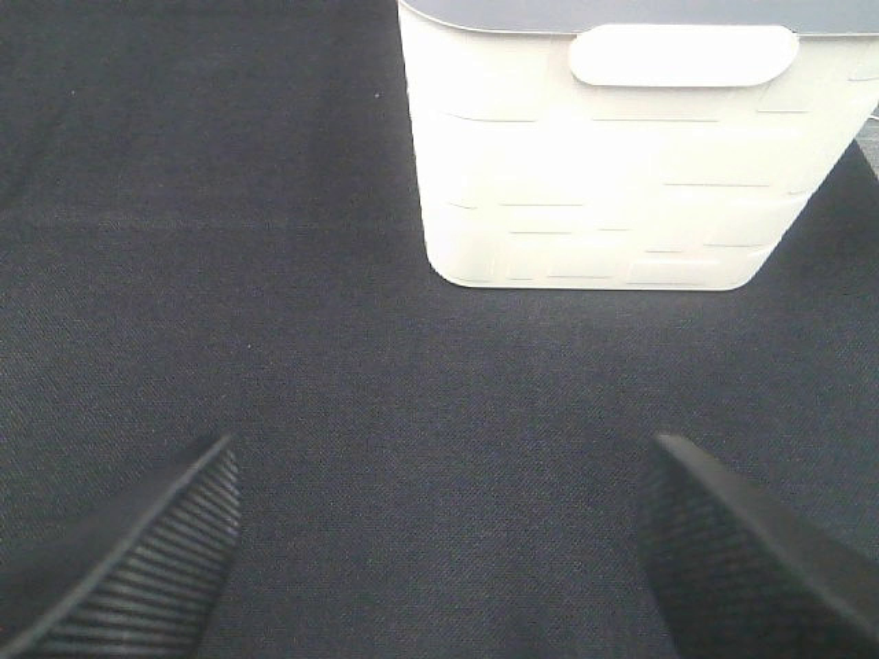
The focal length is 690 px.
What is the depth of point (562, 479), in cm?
34.2
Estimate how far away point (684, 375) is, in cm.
37.9
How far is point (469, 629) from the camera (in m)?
0.30
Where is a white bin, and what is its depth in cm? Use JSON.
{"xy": [589, 180], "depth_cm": 33.7}
